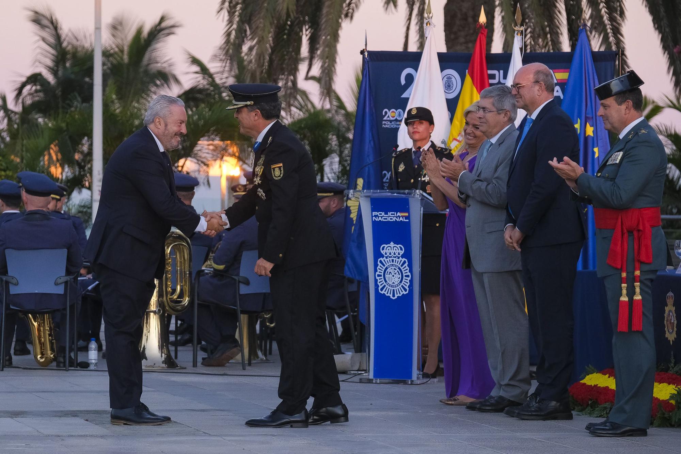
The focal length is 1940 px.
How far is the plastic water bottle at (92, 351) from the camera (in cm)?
1789.1
